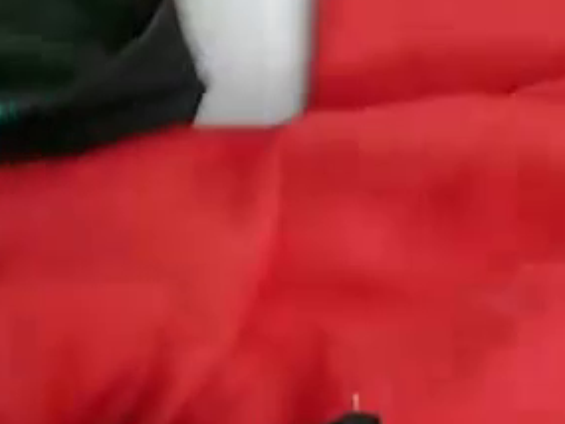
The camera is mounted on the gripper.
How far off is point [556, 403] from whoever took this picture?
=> Around 198 mm.
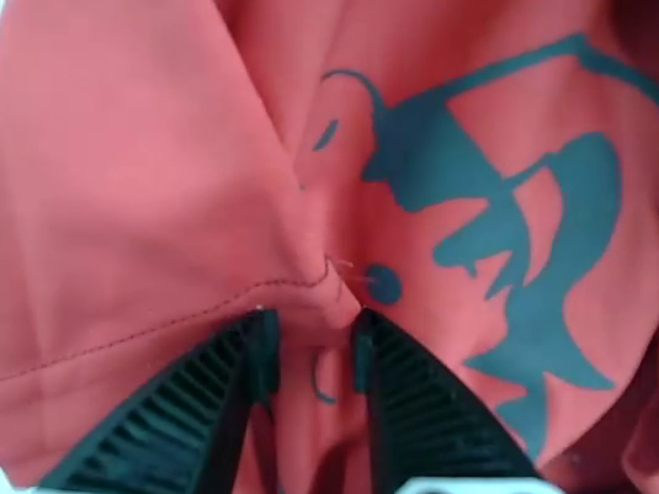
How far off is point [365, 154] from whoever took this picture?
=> Around 125 mm.
